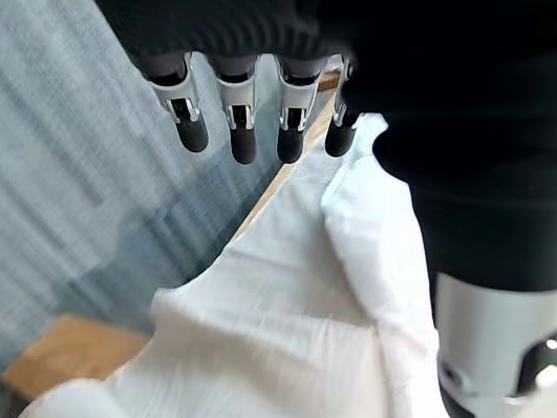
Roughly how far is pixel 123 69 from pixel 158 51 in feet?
2.484

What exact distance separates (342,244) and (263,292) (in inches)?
5.70

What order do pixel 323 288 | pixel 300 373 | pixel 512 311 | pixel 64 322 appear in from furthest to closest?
1. pixel 64 322
2. pixel 323 288
3. pixel 300 373
4. pixel 512 311

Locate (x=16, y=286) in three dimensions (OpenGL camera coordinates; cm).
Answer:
(-45.2, -13.3, -54.6)

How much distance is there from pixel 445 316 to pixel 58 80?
74.1 cm

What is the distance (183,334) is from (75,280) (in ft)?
1.078

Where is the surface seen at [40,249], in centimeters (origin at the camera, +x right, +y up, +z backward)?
(-43.3, -7.3, -57.9)

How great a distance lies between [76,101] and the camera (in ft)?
2.068

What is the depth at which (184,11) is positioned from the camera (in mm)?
68

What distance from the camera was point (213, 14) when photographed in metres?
0.067

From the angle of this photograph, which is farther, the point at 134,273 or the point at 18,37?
the point at 134,273

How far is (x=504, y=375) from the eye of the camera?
6.9 centimetres

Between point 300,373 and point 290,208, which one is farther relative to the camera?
point 290,208

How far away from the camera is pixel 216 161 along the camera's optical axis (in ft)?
3.300

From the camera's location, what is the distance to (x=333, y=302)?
18.75 inches

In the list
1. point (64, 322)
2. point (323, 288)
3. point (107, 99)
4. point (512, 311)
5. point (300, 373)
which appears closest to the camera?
point (512, 311)

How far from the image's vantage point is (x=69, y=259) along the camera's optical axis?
62.5 cm

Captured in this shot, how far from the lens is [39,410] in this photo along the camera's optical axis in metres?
0.353

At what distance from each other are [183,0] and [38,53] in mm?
692

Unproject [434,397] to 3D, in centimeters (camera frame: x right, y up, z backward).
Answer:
(20.4, -24.6, -43.6)

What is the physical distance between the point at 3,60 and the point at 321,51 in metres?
0.681

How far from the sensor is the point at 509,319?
0.063 meters

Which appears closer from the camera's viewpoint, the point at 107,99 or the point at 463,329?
the point at 463,329
